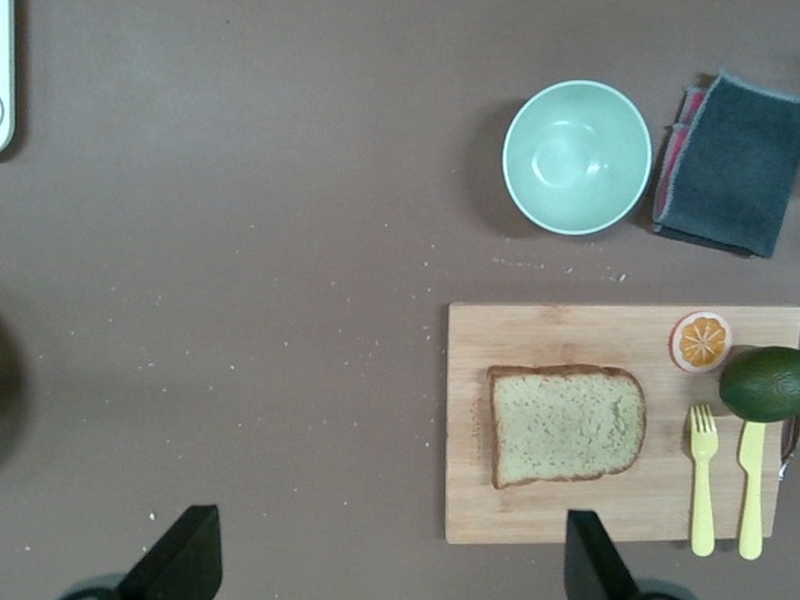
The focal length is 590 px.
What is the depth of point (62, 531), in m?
0.569
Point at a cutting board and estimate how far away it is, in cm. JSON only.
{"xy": [640, 503], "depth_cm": 57.1}
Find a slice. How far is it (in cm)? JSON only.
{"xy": [570, 421], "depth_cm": 53.3}
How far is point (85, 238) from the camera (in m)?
0.518
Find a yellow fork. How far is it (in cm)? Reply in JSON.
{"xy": [703, 440], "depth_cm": 54.9}
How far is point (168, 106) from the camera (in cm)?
50.0
